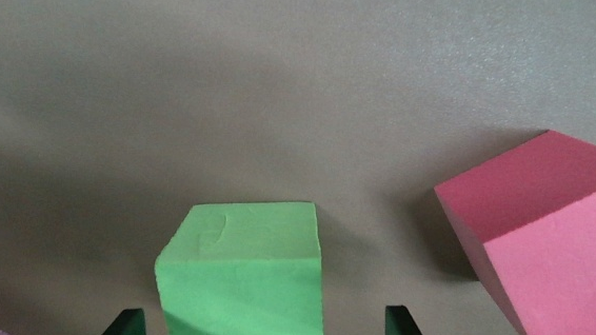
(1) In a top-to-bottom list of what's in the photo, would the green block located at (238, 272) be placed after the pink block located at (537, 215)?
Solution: yes
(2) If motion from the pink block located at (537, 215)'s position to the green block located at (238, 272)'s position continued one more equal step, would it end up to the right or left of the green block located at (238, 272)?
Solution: left
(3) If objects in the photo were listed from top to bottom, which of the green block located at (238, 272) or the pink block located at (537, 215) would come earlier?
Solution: the pink block
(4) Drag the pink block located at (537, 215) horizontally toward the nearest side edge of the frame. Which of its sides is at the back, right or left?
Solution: left
